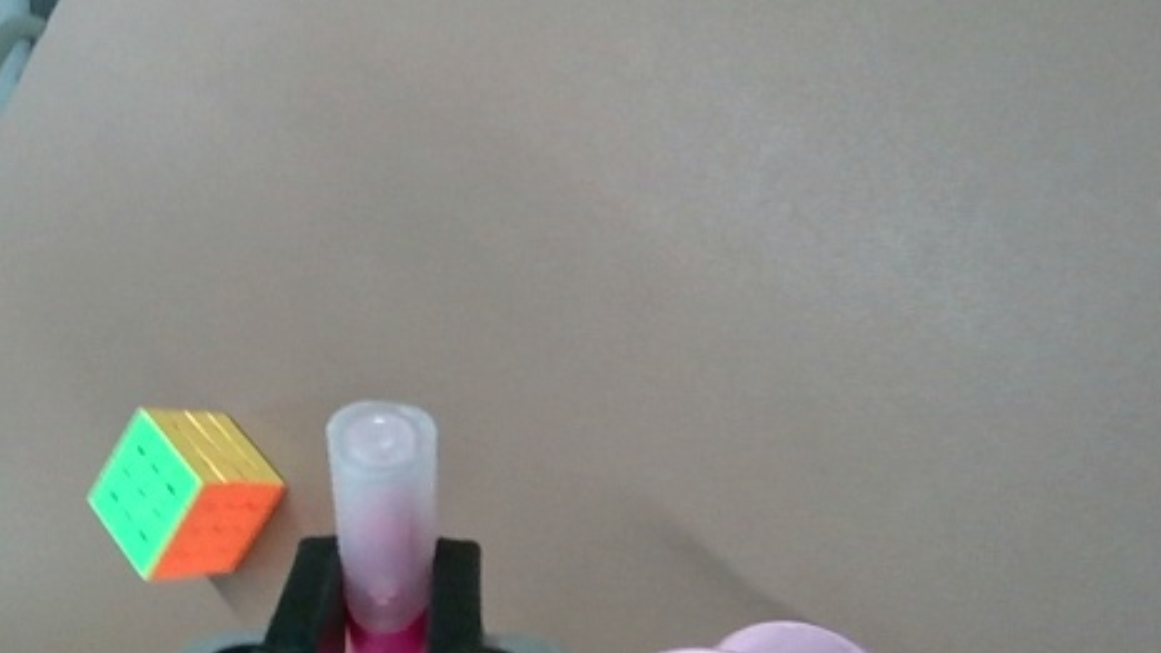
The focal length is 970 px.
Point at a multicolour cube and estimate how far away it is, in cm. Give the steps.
Location: (186, 494)
Endpoints: (137, 569), (231, 419)
Size in pixels = √((231 - 137)² + (569 - 419)²) = 177 px
Actual size ≈ 8.9 cm
Depth = focal length · actual size / size in pixels = 970 · 8.9 / 177 = 48.8 cm
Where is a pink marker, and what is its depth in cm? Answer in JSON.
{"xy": [381, 444], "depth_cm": 14.2}
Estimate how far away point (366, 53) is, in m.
0.517
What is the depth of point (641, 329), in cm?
40.8
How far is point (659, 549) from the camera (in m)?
0.387
